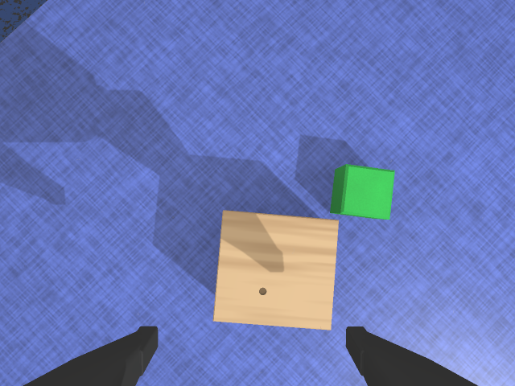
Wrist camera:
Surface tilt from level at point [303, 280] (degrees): 0 degrees
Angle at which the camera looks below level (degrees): 87 degrees
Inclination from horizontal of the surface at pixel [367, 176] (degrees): 0 degrees
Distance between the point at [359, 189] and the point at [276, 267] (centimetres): 7 cm
